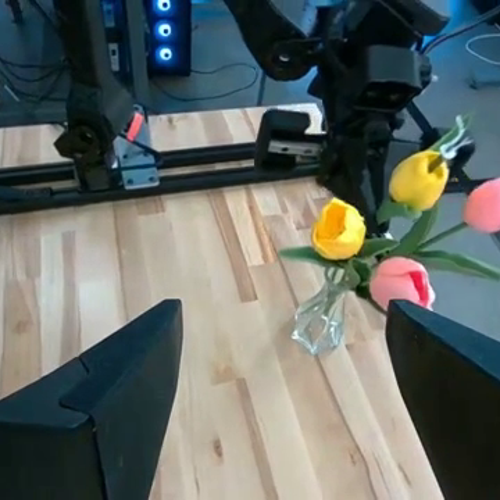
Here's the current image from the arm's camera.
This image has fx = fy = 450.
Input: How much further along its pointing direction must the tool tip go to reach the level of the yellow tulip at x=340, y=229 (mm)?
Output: 172 mm.
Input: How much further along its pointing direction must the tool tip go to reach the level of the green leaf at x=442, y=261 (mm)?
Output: 225 mm.
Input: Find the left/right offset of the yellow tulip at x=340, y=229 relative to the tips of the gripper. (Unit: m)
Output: Right: 0.04 m.
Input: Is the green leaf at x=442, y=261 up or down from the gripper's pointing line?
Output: Down.
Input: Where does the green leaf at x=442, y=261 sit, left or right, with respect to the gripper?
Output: Right.
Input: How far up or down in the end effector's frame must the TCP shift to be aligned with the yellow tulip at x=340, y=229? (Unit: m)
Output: Down: 0.03 m.
